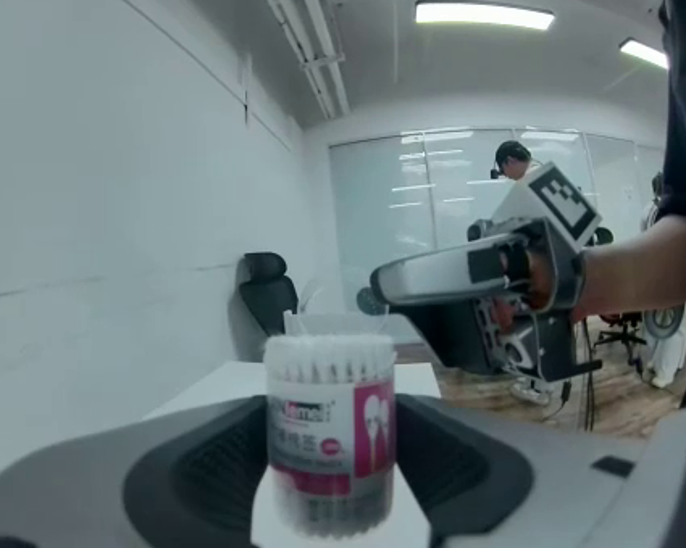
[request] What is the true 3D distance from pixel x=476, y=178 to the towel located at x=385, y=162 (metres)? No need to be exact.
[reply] not in the image
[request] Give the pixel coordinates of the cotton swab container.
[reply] x=330, y=435
